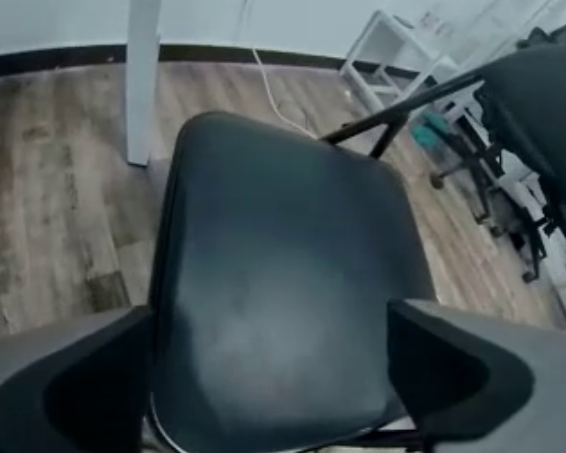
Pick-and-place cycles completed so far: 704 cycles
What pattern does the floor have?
Wood-grain planks

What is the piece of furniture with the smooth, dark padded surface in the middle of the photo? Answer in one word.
Chair

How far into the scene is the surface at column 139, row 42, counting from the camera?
about 0.349 m

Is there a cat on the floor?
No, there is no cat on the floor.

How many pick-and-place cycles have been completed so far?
704 cycles

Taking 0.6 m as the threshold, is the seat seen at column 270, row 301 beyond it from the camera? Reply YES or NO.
NO

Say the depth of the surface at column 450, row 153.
about 1.566 m

